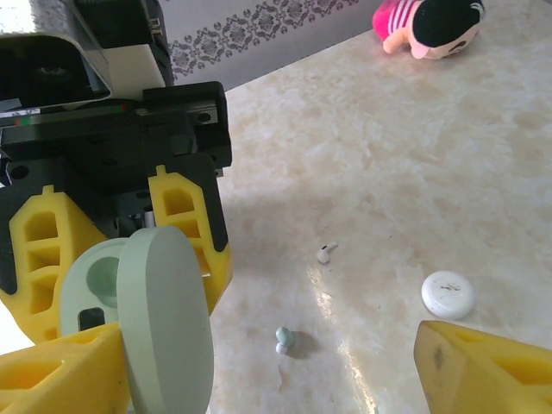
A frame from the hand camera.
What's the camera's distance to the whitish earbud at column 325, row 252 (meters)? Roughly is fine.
0.41 meters.
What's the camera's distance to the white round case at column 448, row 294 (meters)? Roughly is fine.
0.33 meters.
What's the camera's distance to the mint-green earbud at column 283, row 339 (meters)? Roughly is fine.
0.36 meters.
